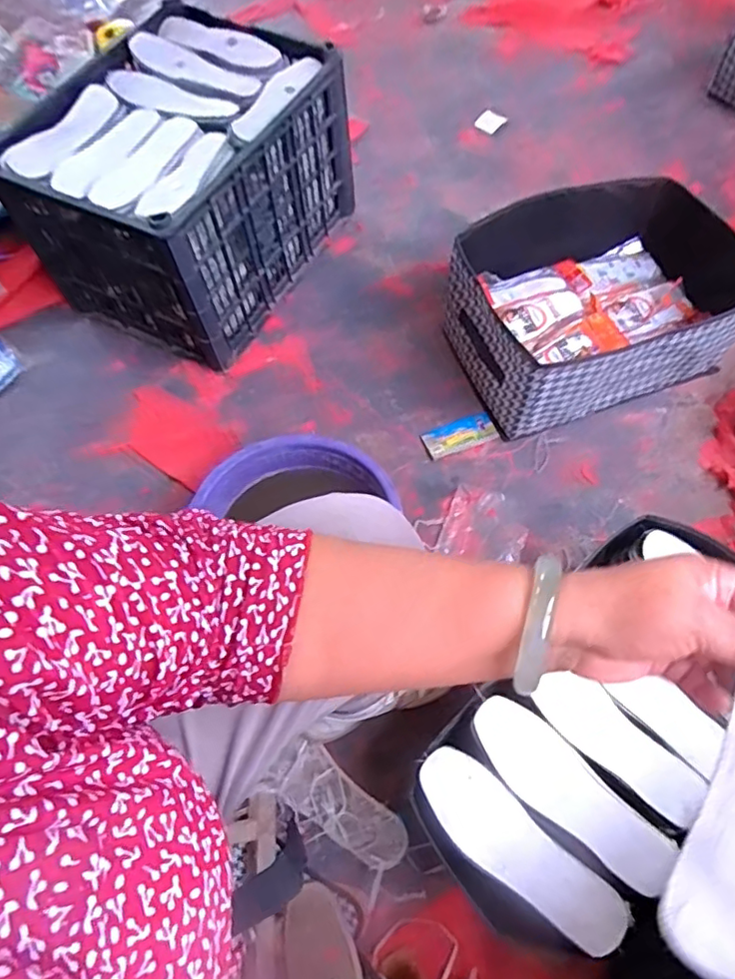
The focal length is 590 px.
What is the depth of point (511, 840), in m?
0.567
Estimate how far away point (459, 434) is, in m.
0.977
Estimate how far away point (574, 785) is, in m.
0.578
